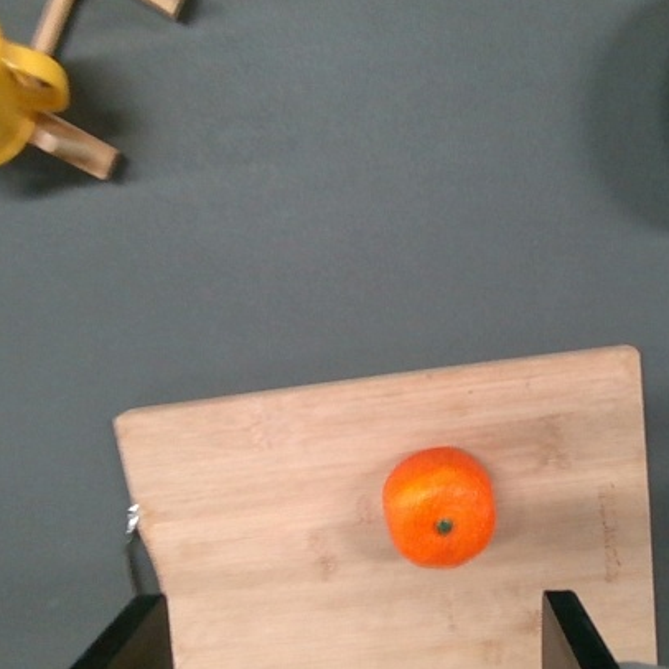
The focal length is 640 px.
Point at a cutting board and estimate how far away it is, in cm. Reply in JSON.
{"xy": [304, 625], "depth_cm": 43.0}
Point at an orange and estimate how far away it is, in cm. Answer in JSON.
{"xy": [439, 508], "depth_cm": 35.3}
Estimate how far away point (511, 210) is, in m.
0.38
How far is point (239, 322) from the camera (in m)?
0.40
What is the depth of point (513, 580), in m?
0.42
